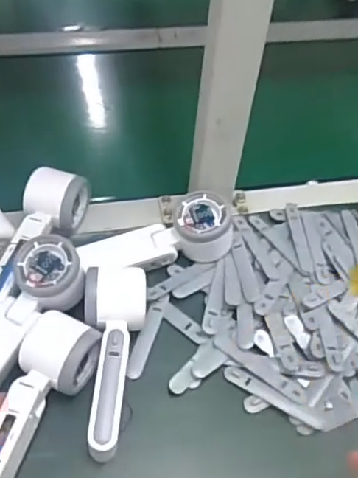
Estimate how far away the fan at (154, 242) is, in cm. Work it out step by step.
Endpoints: (75, 249), (232, 229)
Actual size ≈ 16.0 cm
Size in pixels = √((232 - 75)² + (249 - 229)²) = 158 px
Focal length ≈ 560 px
Distance from the camera = focal length · actual size / size in pixels = 560 · 16.0 / 158 = 56.7 cm
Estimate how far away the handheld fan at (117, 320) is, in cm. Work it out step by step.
Endpoints: (110, 266), (110, 460)
Actual size ≈ 16.6 cm
Size in pixels = 460 - 266 = 194 px
Distance from the camera = focal length · actual size / size in pixels = 560 · 16.6 / 194 = 47.9 cm
